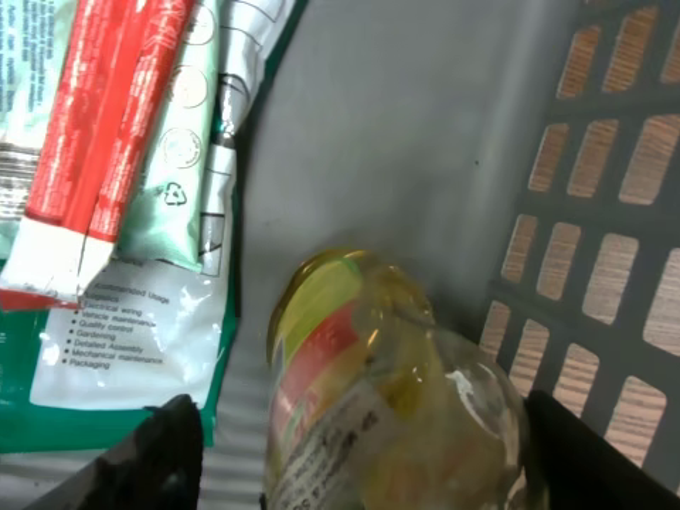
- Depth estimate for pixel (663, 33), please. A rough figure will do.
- about 5 inches
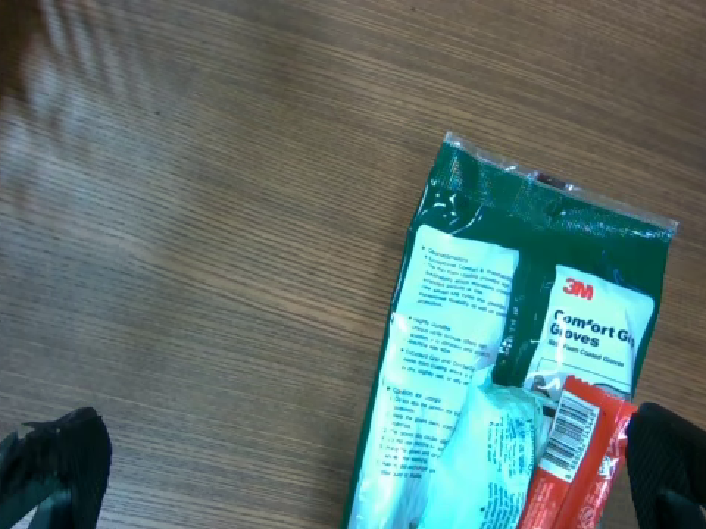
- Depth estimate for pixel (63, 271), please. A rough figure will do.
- about 9 inches
